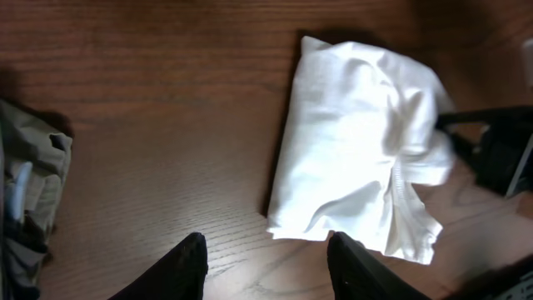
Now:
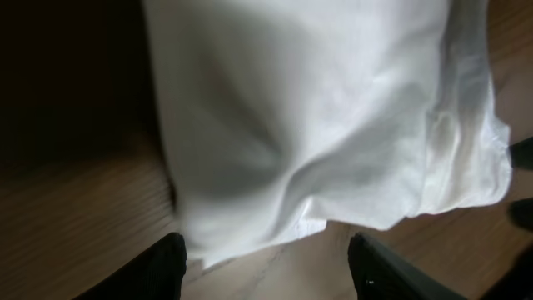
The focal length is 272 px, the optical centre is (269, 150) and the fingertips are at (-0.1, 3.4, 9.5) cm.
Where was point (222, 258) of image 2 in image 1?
[280, 237]
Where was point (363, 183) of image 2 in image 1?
[349, 216]
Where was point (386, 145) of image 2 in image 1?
[362, 203]
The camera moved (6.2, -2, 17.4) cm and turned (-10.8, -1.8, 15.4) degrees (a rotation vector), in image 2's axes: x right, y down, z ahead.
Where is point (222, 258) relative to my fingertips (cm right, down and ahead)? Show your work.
Same point in image 1: (280, 237)
Lens distortion: small
Corrected for the turn = (280, 237) rotated by (10.8, 1.8, -15.4) degrees = (303, 177)
Parallax in x = 303 - 222 = 81 px
Pixels from centre = 303 - 269 = 34 px
Depth = (focal length × move right - pixels from centre × move ahead) / parallax = (272 × 6.2 - 34 × 17.4) / 81 = (1686.4 - 591.6) / 81 = 1094.8 / 81 = 13.5 cm
Right of the camera = (x - centre x) × depth / focal length = (222 - 269) × 13.5 / 272 = -2.3 cm
Down from the camera = (y - centre y) × depth / focal length = (258 - 150) × 13.5 / 272 = 5.4 cm
Offset = (right, down, depth) - fingertips = (-2.3, 5.4, 13.5) - (-0.1, 3.4, 9.5) = (-2.2, 2.0, 4.0) cm
Would the fingertips close on that exact spot? no
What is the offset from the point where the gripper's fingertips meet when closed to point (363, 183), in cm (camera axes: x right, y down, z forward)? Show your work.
Same point in image 1: (349, 216)
Lens distortion: too large to triangulate
Depth by eye ≈ 13.2 cm
Right of the camera = (x - centre x) × depth / focal length = (363 - 269) × 13.2 / 272 = 4.6 cm
Down from the camera = (y - centre y) × depth / focal length = (183 - 150) × 13.2 / 272 = 1.6 cm
Offset = (right, down, depth) - fingertips = (4.6, 1.6, 13.2) - (-0.1, 3.4, 9.5) = (4.7, -1.8, 3.7) cm
Would the fingertips close on that exact spot? no
